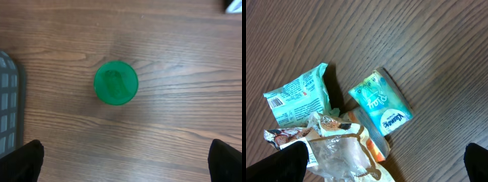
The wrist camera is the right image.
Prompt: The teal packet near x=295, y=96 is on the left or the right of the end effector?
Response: left

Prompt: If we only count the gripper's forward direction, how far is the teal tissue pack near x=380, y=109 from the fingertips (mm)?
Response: around 100 millimeters

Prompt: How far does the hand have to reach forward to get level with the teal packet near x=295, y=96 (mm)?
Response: around 131 millimeters

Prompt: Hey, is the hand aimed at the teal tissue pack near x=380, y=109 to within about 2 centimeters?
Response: no

